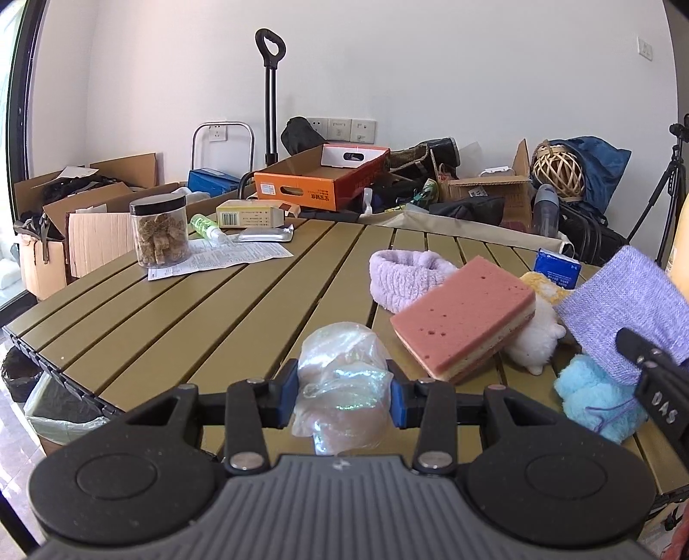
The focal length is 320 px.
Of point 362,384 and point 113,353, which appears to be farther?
point 113,353

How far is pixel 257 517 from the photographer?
0.043 metres

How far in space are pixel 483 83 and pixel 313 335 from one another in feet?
3.826

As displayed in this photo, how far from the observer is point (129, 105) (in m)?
1.125

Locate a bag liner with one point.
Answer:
[56, 418]

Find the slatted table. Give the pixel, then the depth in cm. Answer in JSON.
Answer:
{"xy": [194, 310], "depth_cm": 30.6}

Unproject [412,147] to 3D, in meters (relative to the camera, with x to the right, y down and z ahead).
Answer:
(0.230, -0.467, 0.983)

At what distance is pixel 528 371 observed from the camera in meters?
0.238

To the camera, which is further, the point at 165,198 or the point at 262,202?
the point at 262,202

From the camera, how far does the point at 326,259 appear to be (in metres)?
0.453

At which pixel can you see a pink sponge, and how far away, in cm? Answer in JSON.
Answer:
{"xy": [465, 319], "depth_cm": 22.1}

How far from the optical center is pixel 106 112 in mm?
1145

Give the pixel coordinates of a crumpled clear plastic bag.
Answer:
(342,388)

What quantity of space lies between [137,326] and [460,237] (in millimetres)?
576

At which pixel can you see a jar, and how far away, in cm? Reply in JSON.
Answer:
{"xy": [162, 233], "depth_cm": 38.8}

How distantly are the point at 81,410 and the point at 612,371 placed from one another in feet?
1.296

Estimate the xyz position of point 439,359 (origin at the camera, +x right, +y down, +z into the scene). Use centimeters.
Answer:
(6.5, 4.8, 20.8)

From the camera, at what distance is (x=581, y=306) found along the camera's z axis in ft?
0.671

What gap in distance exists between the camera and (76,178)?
40.32 inches

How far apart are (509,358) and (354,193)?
1.837ft

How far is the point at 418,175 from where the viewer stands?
951 mm

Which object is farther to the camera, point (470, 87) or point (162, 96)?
point (162, 96)

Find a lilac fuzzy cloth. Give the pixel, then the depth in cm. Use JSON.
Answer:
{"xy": [405, 272], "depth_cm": 29.0}
